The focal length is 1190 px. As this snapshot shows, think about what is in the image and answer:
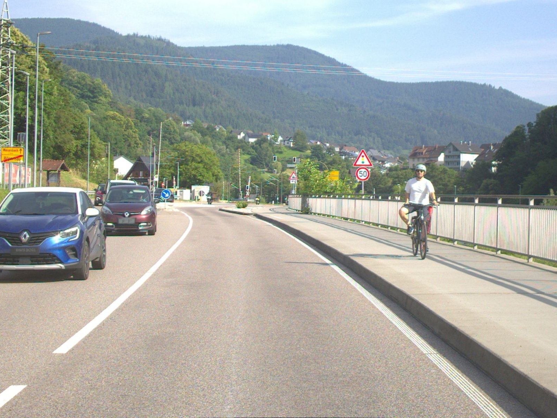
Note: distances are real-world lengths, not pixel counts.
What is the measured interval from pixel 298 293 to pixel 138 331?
522 centimetres

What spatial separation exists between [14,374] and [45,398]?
4.22ft

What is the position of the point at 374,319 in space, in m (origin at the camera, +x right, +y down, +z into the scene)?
(1.12, 1.29, 13.98)

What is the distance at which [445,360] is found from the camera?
10.7 meters

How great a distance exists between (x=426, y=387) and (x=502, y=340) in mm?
1618

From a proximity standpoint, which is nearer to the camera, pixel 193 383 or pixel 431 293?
pixel 193 383

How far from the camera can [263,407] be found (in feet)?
27.3

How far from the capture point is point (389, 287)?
17812mm

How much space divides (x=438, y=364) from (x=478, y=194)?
673 inches

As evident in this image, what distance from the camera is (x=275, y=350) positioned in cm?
1118

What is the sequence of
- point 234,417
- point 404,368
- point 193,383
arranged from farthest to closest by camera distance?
point 404,368 → point 193,383 → point 234,417

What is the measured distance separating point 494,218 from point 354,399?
56.7 ft

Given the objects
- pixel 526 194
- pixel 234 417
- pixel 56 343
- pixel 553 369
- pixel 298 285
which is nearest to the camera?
pixel 234 417

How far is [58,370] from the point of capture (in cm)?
991

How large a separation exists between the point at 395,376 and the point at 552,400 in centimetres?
211

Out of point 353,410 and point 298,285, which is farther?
point 298,285

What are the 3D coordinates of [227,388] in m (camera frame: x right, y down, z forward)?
(-0.39, 1.36, 9.12)

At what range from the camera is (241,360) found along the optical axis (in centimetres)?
1063

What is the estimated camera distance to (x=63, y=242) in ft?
64.9

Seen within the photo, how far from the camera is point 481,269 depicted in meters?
19.6

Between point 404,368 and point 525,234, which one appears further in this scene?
point 525,234

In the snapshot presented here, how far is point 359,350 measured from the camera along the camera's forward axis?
443 inches

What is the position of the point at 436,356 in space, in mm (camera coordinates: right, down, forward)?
(1453, 1342, 10952)
